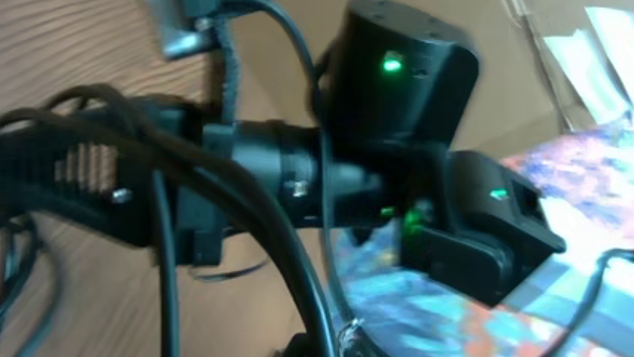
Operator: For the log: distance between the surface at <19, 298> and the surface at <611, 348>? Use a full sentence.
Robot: Taking depth into account, the surface at <19, 298> and the surface at <611, 348> are 40.5 centimetres apart.
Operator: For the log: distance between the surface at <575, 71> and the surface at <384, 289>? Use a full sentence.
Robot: Taking depth into account, the surface at <575, 71> and the surface at <384, 289> are 57.3 centimetres apart.
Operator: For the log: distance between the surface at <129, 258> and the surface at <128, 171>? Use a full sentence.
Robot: Taking depth into account, the surface at <129, 258> and the surface at <128, 171> are 28.3 centimetres apart.
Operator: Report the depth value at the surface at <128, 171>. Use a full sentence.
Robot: The picture puts the surface at <128, 171> at a depth of 21.0 centimetres.
